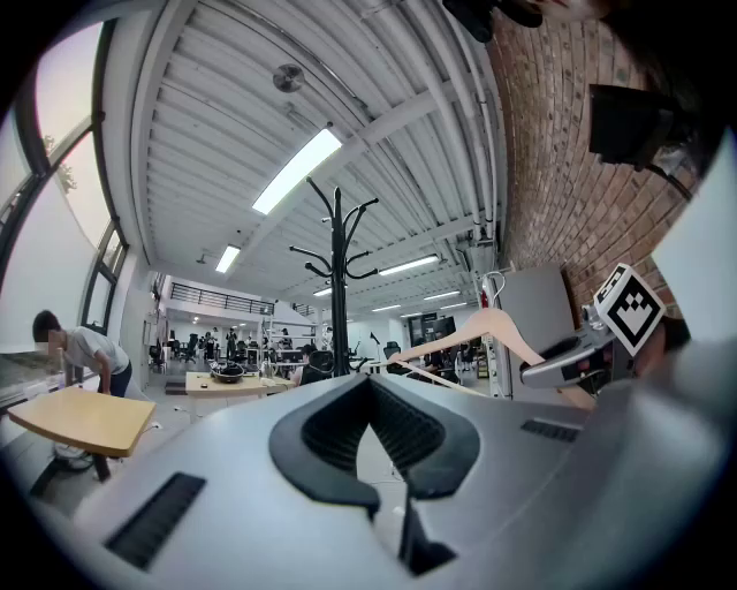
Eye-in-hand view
[INFO] the rack at x=336, y=289 depth from viewpoint (m): 0.59
[INFO] depth of the point at x=433, y=233 (m): 2.78
[INFO] straight-line distance the point at x=404, y=213 to the rack at x=336, y=289 (m): 2.29
[INFO] the point at x=523, y=233 distance from viewpoint (m): 1.53
[INFO] front-most of the point at x=403, y=334, the point at x=500, y=210: point at x=500, y=210
[INFO] the point at x=420, y=212 to the point at x=523, y=233 straight line (m): 1.39
